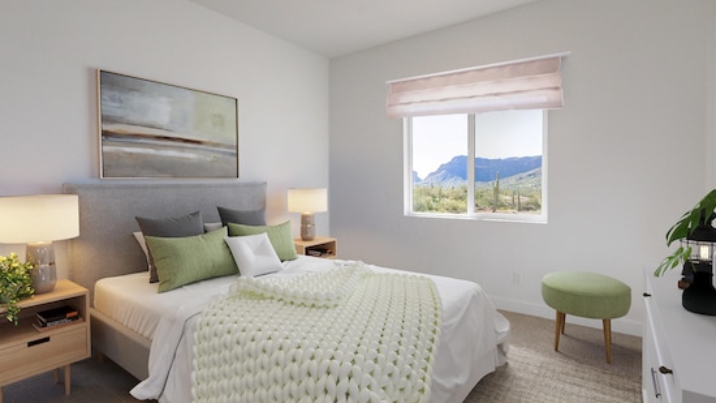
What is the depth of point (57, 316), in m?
2.151
